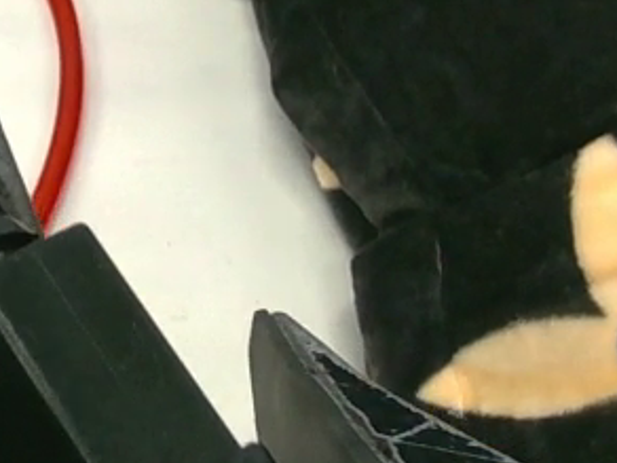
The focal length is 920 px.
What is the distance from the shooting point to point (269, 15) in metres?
0.43

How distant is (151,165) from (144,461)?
1.206 feet

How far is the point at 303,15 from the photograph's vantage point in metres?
0.42

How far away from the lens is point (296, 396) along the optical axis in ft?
0.40

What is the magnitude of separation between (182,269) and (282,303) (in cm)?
5.0

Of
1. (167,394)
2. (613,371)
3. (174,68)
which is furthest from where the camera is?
(174,68)

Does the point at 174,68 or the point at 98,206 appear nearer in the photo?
the point at 98,206

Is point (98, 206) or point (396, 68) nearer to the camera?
point (396, 68)

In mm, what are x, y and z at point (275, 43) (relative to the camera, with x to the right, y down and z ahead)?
(-17, -87, 430)

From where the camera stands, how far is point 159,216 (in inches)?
17.31

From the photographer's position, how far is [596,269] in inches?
13.20

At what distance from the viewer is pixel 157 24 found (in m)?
0.49

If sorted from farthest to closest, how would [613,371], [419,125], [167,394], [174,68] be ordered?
1. [174,68]
2. [419,125]
3. [613,371]
4. [167,394]

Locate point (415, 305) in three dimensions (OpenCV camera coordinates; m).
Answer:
(0.039, 0.029, 0.375)

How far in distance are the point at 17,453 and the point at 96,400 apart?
0.44 inches

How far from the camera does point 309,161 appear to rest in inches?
19.04

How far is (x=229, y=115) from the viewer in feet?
1.57

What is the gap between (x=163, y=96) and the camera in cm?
46.9

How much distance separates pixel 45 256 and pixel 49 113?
0.36m

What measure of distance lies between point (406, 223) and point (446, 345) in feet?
0.18

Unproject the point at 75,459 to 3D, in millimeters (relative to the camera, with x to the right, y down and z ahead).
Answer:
(-23, 23, 89)

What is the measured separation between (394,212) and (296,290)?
7.6 cm

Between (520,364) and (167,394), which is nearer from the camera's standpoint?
(167,394)
